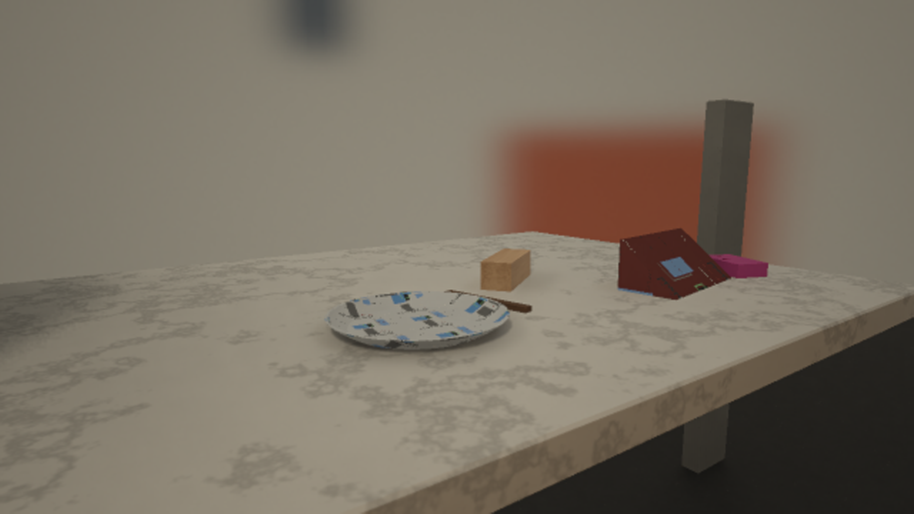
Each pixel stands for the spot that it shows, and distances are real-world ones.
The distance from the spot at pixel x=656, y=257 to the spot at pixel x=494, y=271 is 17.5cm.
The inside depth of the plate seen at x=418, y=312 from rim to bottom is 1.1cm.
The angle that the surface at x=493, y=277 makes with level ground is 90 degrees.
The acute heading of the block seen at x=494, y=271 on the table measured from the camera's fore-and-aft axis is 20 degrees.
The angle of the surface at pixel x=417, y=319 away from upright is 90 degrees.
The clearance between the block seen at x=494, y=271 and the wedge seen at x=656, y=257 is 10.6cm.
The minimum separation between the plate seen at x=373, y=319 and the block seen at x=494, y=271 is 7.3cm.
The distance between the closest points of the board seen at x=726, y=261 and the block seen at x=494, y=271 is 22.7cm.
